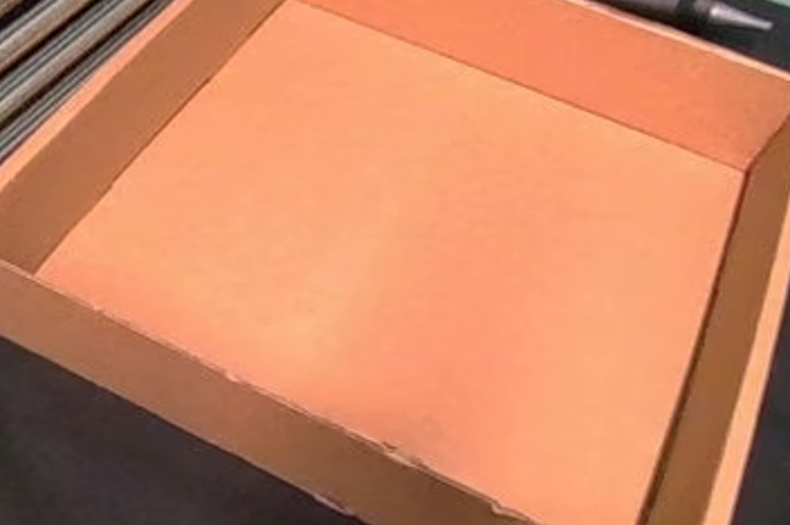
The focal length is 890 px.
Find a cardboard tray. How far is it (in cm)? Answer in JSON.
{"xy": [434, 229], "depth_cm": 29.0}
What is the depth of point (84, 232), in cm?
27.9
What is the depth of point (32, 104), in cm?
25.4
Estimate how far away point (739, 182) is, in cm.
31.3
